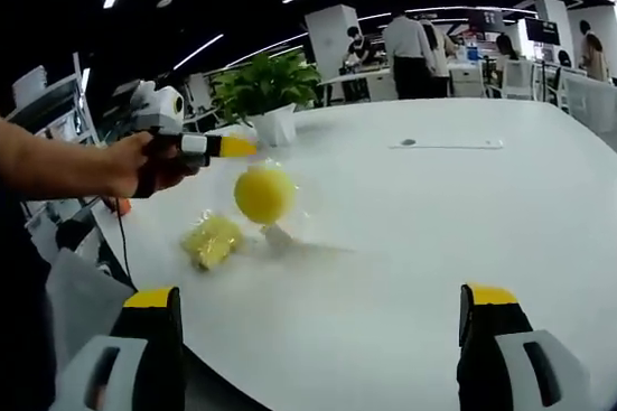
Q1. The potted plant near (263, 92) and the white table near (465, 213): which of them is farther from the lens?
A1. Probably the potted plant.

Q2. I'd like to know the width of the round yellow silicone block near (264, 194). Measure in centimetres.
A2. 7.8 centimetres

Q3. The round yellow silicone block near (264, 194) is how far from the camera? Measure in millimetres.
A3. Its depth is about 289 millimetres.

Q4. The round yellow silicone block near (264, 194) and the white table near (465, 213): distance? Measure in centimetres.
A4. Estimated: 28.5 centimetres.

